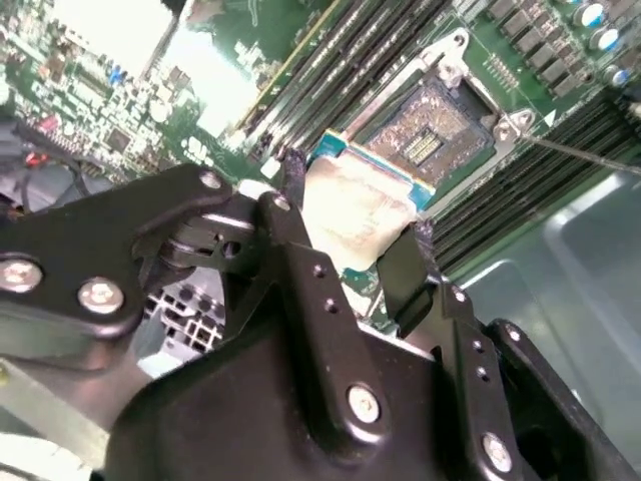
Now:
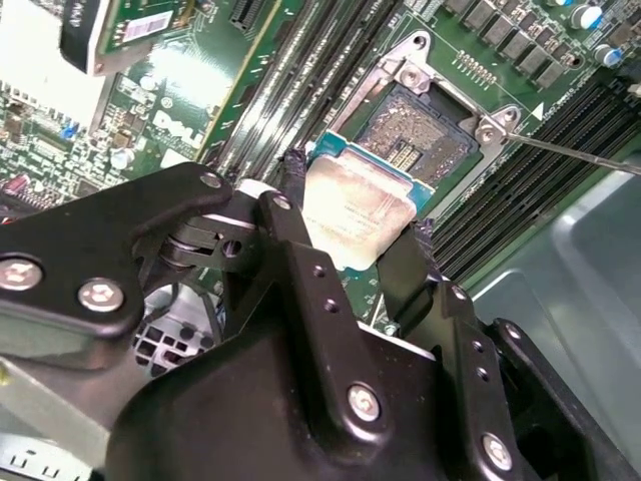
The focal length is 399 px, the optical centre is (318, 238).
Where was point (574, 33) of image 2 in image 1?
[590, 53]
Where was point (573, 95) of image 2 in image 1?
[581, 107]
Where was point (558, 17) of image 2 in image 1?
[579, 36]
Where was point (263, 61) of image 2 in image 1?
[320, 36]
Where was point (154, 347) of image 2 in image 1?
[155, 304]
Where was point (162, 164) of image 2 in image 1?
[198, 124]
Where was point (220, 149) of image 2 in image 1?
[261, 114]
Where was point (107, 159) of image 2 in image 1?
[145, 111]
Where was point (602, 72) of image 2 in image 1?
[608, 90]
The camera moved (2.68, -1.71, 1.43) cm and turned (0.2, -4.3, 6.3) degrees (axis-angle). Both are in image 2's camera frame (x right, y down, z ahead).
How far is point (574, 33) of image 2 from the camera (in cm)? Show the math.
In image 1: (590, 53)
Lens distortion: small
With the camera's turn undone = (590, 53) rotated by (-0.2, 4.3, -6.3) degrees = (612, 13)
Shift in x = 612 - 574 = 38 px
Pixels from centre = 612 - 318 = 294 px
Depth = (focal length * move right - pixels from centre * move ahead) / shift = (399 * 2.68 - 294 * 1.43) / 38 = (1069.32 - 420.42) / 38 = 648.9 / 38 = 17.1 cm
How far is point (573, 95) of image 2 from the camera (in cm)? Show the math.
In image 1: (581, 107)
Lens distortion: small
With the camera's turn undone = (581, 107) rotated by (-0.2, 4.3, -6.3) degrees = (609, 70)
Shift in x = 609 - 573 = 36 px
Pixels from centre = 609 - 318 = 291 px
Depth = (focal length * move right - pixels from centre * move ahead) / shift = (399 * 2.68 - 291 * 1.43) / 36 = (1069.32 - 416.13) / 36 = 653.19 / 36 = 18.1 cm
